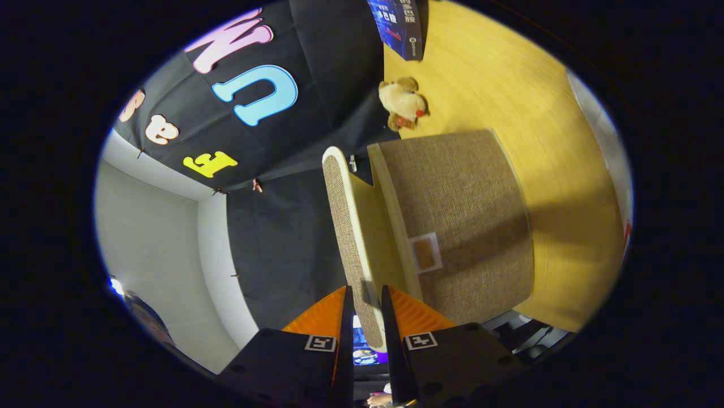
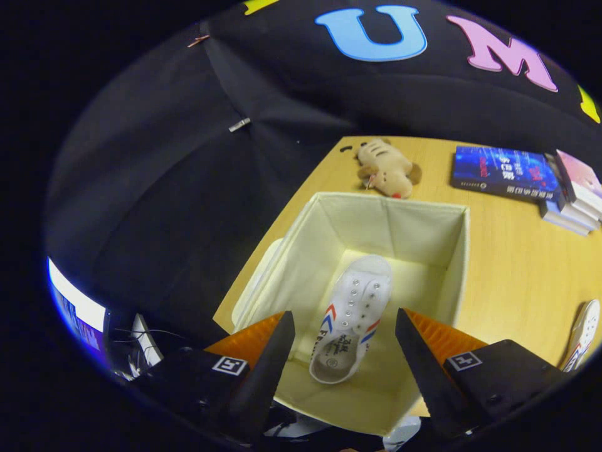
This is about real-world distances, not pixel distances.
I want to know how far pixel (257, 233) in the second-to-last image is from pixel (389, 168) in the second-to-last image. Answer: 1185 millimeters
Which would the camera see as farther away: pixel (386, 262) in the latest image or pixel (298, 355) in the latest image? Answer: Pixel (386, 262) in the latest image
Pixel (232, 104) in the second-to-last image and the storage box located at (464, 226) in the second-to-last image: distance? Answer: 884 millimeters
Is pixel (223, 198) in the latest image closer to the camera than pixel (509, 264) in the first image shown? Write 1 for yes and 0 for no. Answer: 0
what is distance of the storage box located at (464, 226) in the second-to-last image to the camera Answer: 166 millimeters
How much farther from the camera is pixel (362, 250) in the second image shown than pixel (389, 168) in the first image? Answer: 169 millimeters
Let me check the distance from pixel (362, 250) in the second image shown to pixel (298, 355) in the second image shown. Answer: 237 millimeters
